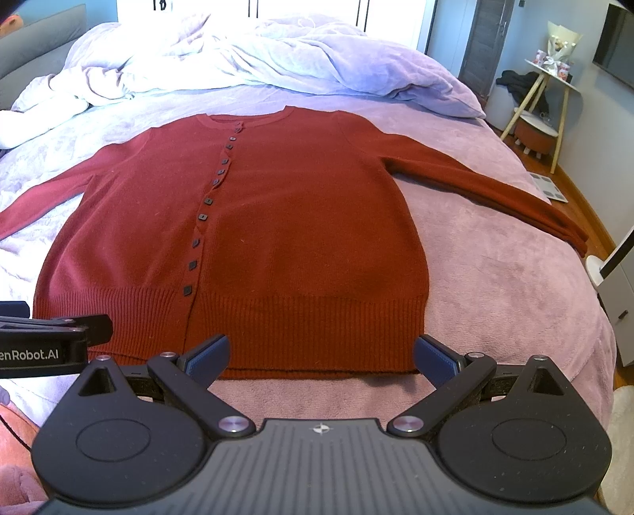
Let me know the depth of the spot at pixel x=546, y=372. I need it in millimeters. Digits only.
70
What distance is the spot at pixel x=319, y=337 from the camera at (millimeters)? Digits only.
241
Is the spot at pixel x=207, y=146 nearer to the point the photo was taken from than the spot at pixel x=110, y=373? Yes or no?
No
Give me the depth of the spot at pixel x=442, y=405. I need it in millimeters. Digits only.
62
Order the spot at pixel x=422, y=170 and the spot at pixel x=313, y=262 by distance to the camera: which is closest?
spot at pixel x=313, y=262
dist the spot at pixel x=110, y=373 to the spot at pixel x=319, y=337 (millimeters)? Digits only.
187
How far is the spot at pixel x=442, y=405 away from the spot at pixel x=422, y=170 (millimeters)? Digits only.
380
